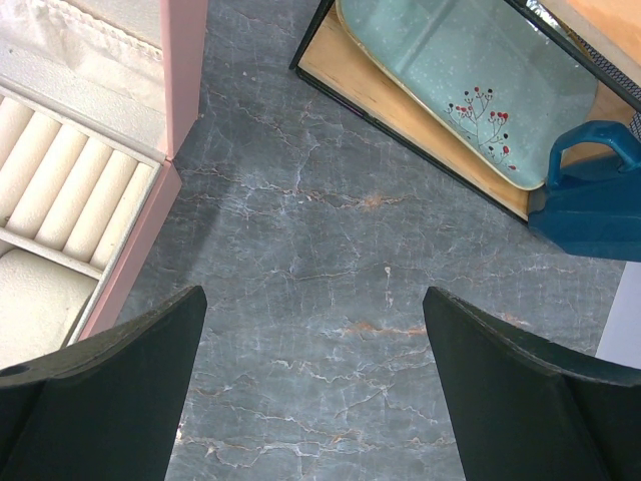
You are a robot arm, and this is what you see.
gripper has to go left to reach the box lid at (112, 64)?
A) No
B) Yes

B

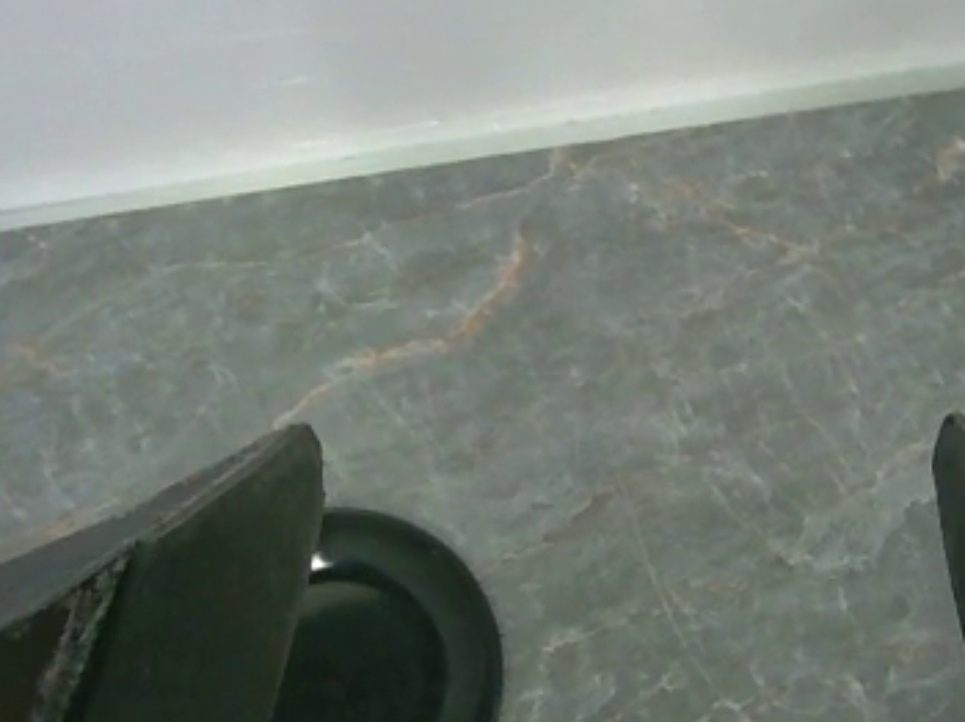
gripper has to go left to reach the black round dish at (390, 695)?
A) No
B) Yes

B

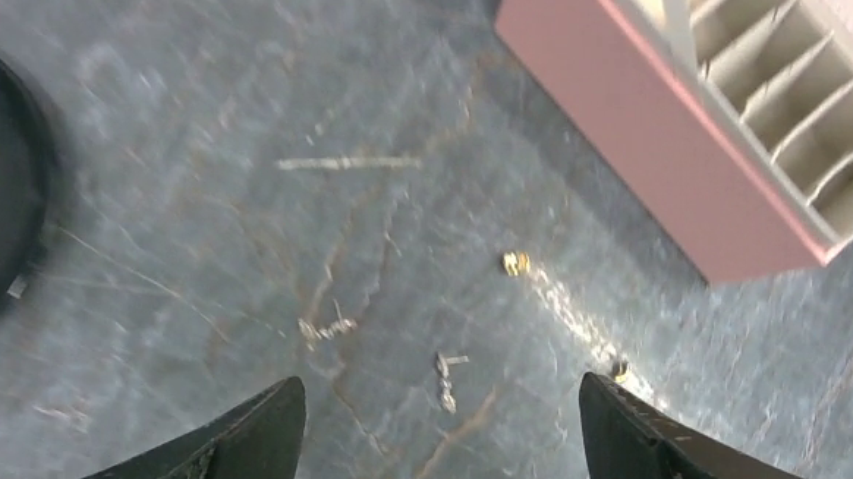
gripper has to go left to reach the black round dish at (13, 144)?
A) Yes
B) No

A

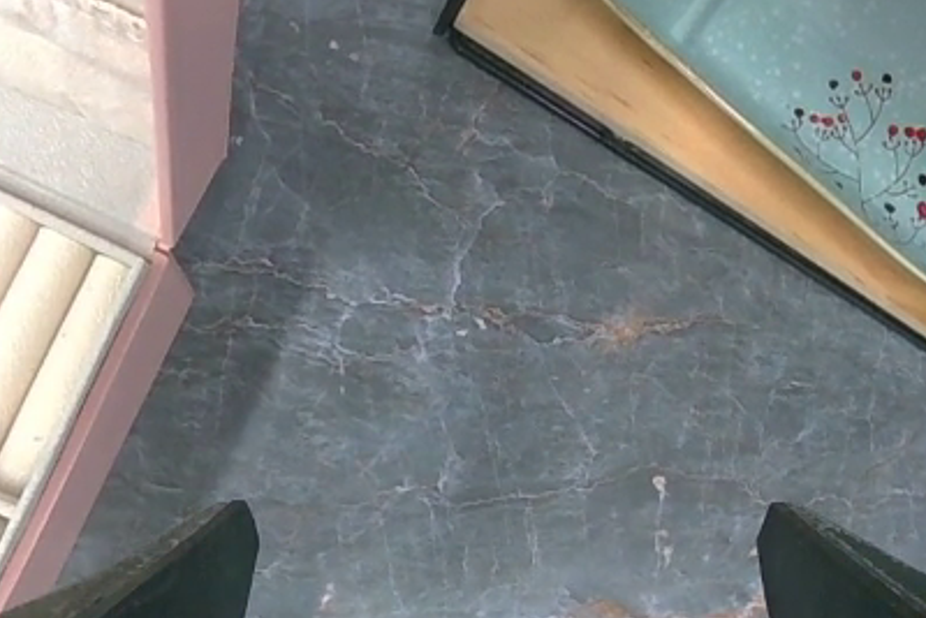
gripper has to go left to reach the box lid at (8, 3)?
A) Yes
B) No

A

